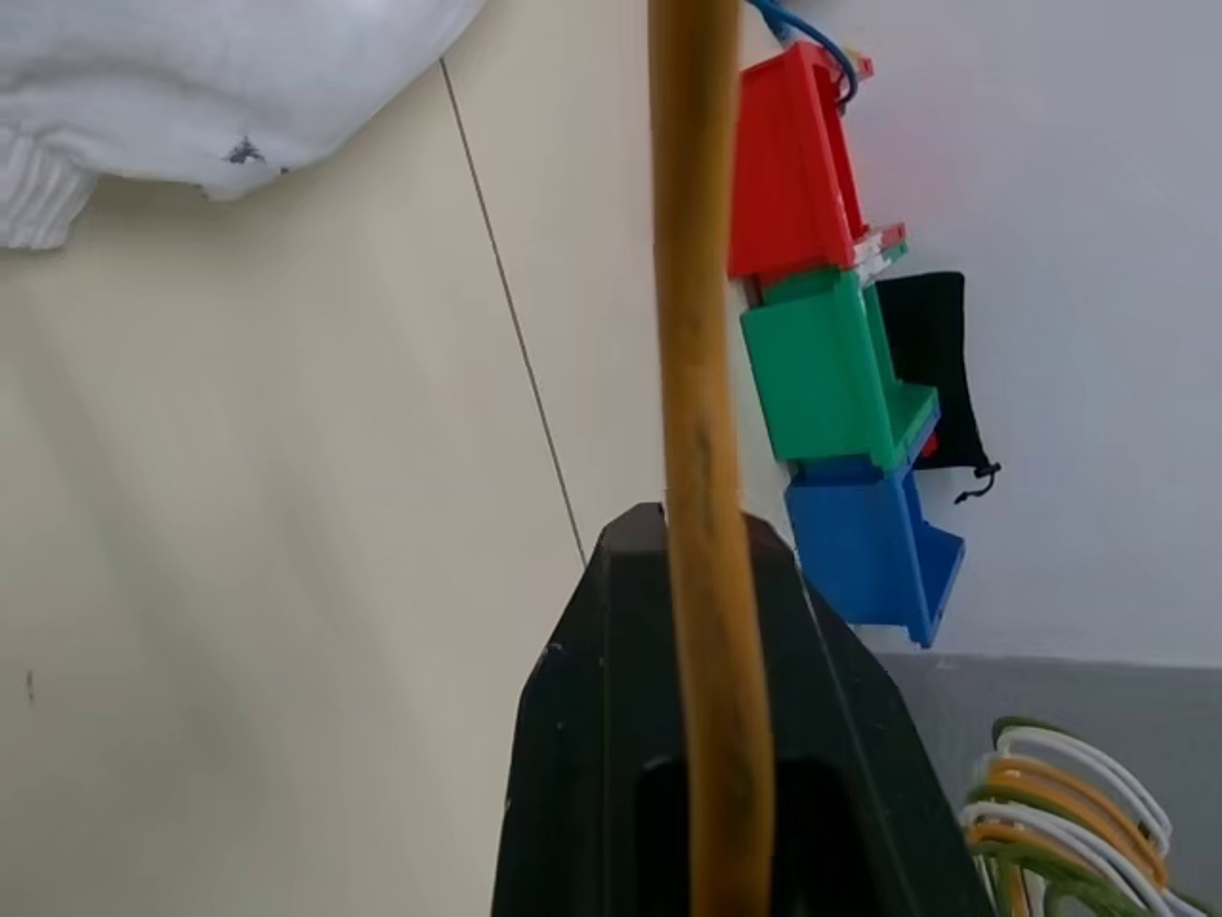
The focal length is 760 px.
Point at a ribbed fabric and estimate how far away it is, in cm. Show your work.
Position in the image: (44, 186)
Edge pixels: (48, 149), (48, 247)
Apparent size = 247 - 149 = 98 px
Actual size ≈ 1.9 cm
Depth = focal length · actual size / apparent size = 760 · 1.9 / 98 = 14.7 cm
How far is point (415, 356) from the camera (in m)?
0.244
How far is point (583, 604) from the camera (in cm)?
7.0
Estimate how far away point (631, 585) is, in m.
0.070
